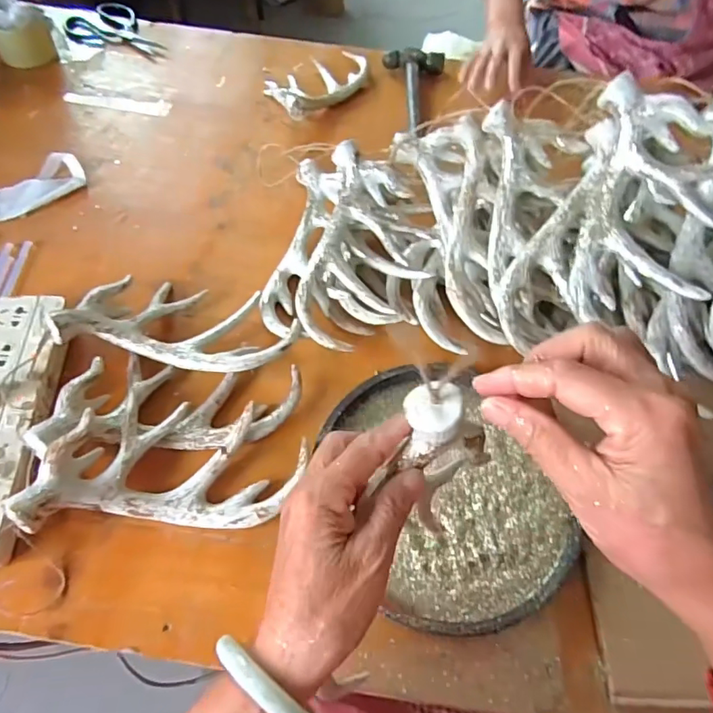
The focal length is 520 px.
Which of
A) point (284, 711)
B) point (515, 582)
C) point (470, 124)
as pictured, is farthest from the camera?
point (470, 124)

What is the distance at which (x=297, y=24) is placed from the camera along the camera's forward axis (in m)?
2.369

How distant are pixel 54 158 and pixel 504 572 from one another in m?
0.724

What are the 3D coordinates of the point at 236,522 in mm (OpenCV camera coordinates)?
(-102, 140, 440)

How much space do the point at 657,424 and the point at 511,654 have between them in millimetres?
285

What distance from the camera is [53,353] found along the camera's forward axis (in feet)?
1.659

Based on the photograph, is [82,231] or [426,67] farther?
[426,67]

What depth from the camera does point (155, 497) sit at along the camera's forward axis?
0.442m

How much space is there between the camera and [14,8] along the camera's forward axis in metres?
0.769

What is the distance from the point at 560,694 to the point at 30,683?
3.026 ft

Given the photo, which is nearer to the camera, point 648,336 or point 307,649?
point 307,649

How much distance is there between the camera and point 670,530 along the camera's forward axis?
212 mm

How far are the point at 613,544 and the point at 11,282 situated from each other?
2.064 ft

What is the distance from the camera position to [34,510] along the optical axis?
40.0cm

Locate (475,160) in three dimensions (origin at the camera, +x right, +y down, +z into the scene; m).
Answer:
(0.122, -0.200, 0.531)

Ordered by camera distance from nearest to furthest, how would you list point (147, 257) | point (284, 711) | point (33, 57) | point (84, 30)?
point (284, 711)
point (147, 257)
point (33, 57)
point (84, 30)

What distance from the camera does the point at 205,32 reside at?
2.943 feet

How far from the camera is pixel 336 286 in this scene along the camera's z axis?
1.886 feet

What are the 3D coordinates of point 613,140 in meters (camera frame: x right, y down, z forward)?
(0.233, -0.195, 0.471)

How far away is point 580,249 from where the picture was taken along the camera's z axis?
1.564 ft

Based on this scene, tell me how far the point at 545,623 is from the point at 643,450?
27.4 cm

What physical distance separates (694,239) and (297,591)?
443mm

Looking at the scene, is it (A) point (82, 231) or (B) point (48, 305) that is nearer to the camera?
(B) point (48, 305)
